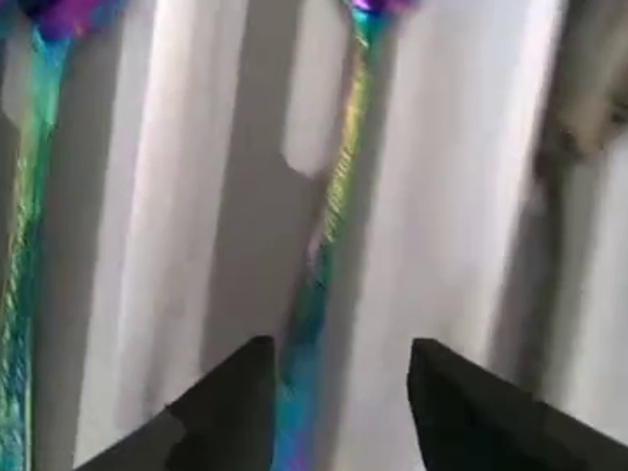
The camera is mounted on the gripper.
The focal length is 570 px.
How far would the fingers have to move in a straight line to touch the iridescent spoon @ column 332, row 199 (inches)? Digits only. 1.3
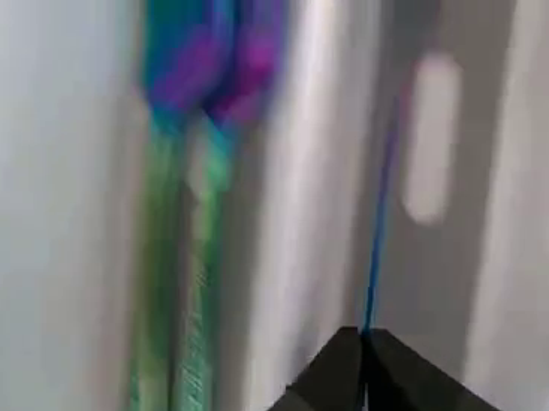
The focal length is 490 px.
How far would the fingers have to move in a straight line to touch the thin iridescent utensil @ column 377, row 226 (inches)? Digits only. 1.3
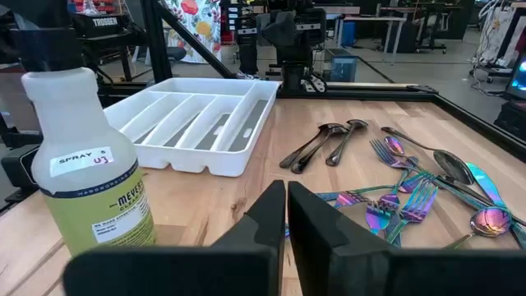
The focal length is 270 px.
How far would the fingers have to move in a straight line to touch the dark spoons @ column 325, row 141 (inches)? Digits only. 15.1
